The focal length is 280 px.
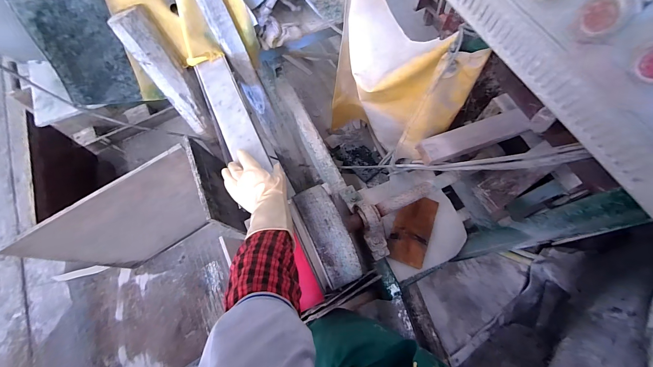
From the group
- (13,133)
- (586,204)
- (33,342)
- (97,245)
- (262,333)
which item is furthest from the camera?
(13,133)

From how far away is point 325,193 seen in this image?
2.222 feet

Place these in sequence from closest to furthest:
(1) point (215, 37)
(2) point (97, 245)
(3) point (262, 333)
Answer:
1. (3) point (262, 333)
2. (1) point (215, 37)
3. (2) point (97, 245)

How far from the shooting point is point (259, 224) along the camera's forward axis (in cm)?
48.0

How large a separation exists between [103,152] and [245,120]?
4.079 feet

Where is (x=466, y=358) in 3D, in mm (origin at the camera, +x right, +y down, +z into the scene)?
(613, 764, 1210)

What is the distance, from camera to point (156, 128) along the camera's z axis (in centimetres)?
156.5

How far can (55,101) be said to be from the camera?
0.805m

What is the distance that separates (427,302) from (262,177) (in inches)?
43.53

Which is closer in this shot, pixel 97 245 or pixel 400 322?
pixel 97 245

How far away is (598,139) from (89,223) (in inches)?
45.74

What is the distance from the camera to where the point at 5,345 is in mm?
1100

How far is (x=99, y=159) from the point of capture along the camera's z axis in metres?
1.454

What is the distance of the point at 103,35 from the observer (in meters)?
0.668

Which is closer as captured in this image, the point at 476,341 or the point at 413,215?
the point at 413,215

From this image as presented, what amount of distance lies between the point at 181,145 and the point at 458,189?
97.0 centimetres

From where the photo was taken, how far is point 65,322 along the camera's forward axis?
117.0cm

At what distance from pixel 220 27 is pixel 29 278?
139.1 cm

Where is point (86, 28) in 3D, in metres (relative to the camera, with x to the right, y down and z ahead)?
(-0.554, -0.358, 0.641)

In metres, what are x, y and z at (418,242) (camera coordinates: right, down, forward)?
(0.308, 0.197, 0.928)

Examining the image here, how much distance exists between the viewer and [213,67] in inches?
30.22

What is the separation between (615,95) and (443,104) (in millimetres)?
468

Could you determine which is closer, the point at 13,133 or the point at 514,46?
the point at 514,46
